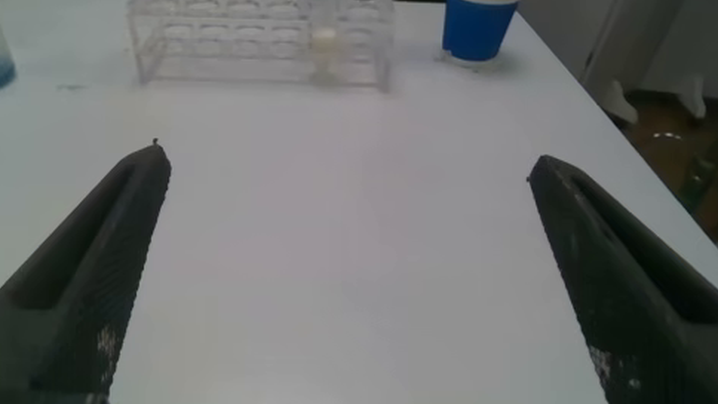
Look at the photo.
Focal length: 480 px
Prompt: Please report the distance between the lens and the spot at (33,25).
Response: 505 millimeters

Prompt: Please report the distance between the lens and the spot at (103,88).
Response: 421 millimeters

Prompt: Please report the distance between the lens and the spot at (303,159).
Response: 370 millimeters

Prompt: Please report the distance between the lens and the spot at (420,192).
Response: 354 millimeters

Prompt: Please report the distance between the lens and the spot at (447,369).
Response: 252 millimeters

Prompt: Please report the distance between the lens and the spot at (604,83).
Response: 1740 millimeters

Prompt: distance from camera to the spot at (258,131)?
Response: 392 millimeters

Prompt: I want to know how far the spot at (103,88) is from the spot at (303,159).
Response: 214 millimeters

